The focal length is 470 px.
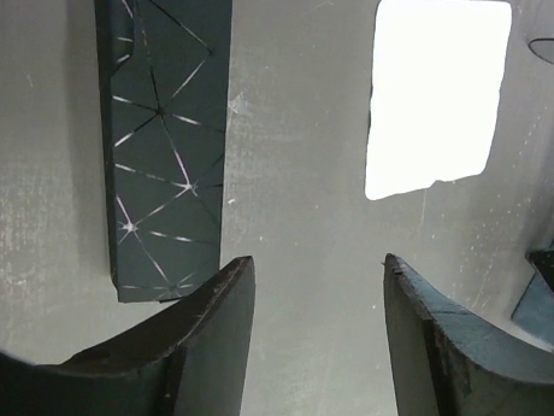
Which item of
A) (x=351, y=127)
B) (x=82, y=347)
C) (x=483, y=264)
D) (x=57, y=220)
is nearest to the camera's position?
(x=57, y=220)

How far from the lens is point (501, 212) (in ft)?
1.423

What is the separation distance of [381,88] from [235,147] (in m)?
0.110

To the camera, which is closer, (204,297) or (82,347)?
(204,297)

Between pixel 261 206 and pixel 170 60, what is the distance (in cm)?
11.3

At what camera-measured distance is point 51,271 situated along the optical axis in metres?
0.240

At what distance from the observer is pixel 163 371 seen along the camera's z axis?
0.222 feet

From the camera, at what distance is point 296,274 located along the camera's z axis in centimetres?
32.4

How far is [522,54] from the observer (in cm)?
37.1

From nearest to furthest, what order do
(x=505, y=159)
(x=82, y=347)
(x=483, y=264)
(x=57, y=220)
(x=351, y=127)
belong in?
(x=57, y=220)
(x=82, y=347)
(x=351, y=127)
(x=505, y=159)
(x=483, y=264)

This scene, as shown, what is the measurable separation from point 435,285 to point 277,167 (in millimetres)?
215

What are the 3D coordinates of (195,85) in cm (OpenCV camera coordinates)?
(-3.6, -5.4, 21.2)

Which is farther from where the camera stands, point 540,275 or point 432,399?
point 540,275

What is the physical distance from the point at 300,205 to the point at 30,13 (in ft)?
0.578

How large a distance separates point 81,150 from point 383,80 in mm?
189

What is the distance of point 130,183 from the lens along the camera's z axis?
8.37 inches

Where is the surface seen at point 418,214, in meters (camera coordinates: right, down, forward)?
(0.114, 0.005, 0.370)

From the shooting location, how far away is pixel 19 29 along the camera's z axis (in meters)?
0.200

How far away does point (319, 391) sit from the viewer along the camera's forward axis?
0.380m

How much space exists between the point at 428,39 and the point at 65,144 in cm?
23.6

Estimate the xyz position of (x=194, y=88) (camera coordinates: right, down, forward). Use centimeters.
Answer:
(-3.6, -5.3, 21.2)

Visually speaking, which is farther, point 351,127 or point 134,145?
point 351,127

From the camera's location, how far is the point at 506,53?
0.361m
